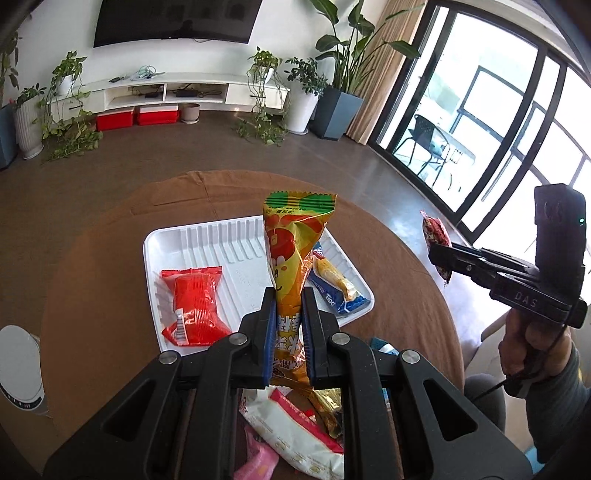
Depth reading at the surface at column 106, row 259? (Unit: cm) roughly 26.3 cm
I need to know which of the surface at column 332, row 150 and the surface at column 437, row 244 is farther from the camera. the surface at column 332, row 150
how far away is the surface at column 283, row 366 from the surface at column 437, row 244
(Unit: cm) roughly 16.6 cm
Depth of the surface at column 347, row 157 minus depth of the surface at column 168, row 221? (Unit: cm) roughly 180.1 cm
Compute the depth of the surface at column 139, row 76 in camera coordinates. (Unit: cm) roughly 121.6 cm
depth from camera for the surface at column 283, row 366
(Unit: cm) roughly 10.8 cm
